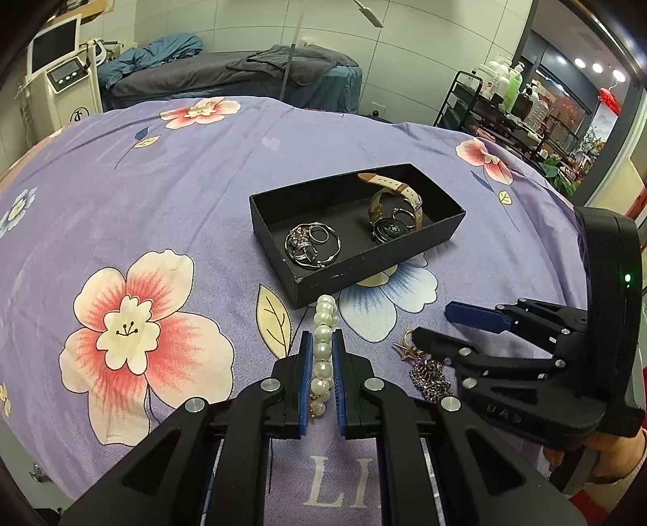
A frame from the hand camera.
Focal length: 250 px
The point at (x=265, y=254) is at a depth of 8.2 inches.
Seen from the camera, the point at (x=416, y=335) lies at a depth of 6.4 inches.
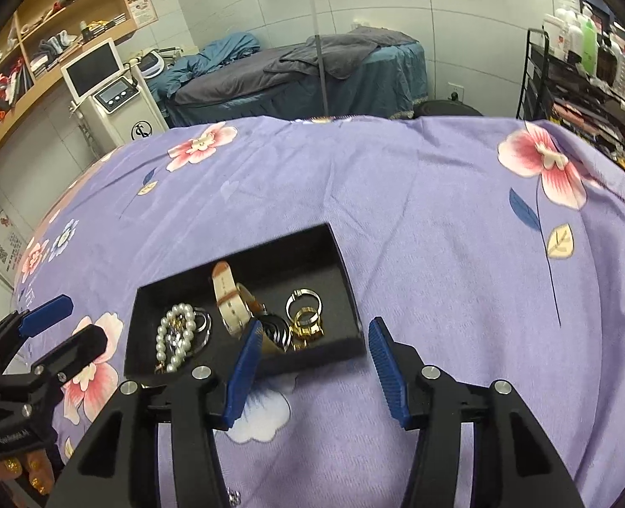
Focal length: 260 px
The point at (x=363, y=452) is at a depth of 4.8 inches.
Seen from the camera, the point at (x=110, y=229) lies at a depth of 14.3 inches.
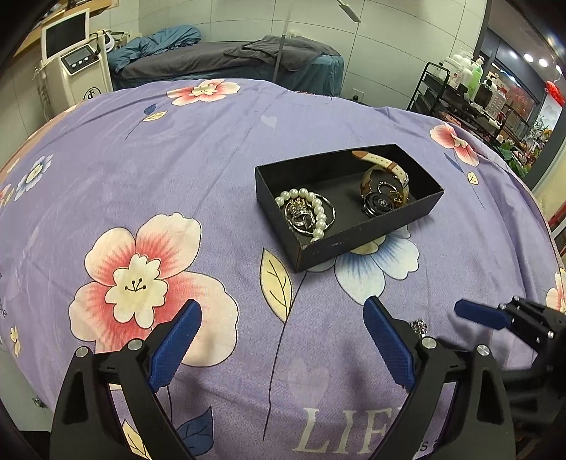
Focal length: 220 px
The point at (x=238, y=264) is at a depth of 6.8 inches.
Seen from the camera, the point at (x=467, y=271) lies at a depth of 7.0 inches.
